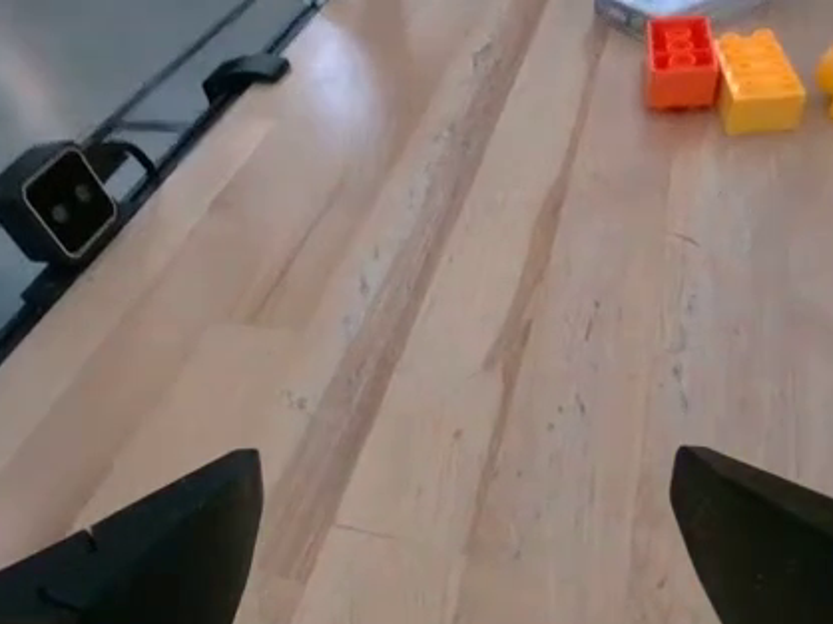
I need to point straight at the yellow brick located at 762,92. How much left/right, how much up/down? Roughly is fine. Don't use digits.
right: sixteen centimetres / up: seven centimetres

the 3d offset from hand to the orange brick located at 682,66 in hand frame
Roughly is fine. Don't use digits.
right: thirteen centimetres / up: eight centimetres / forward: twenty-six centimetres

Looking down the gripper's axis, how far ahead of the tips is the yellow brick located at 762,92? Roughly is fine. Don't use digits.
twenty-four centimetres

